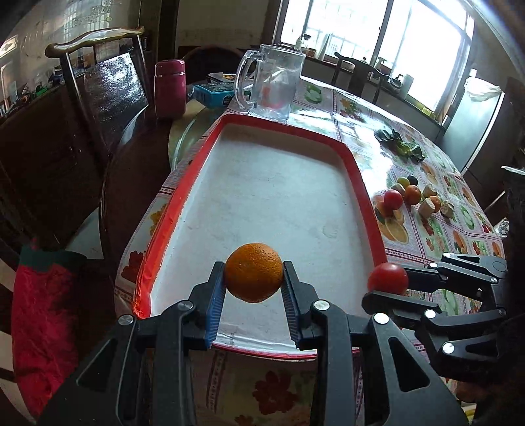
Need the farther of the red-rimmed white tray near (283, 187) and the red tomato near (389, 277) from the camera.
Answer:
the red-rimmed white tray
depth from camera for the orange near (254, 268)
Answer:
10.3 centimeters
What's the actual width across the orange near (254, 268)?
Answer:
3.2 centimeters
